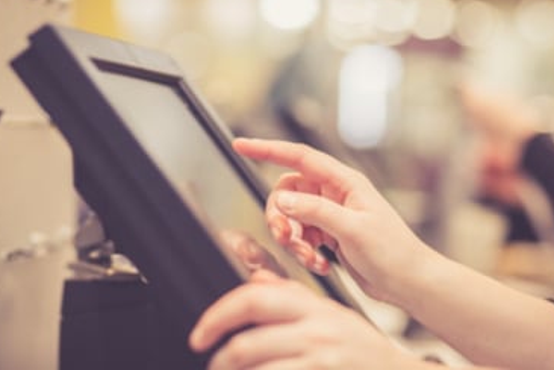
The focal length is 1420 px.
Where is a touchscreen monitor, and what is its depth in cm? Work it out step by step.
Pixel: (158, 169)
Opposite edges: (43, 29), (351, 305)
Size in the image = √((351 - 43)² + (305 - 29)²) = 414 px
Actual size ≈ 30.0 cm
Distance = focal length × actual size / size in the image = 1420 × 30.0 / 414 = 102.9 cm
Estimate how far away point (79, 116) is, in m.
1.019
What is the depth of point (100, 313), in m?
1.245
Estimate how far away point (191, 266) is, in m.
1.024
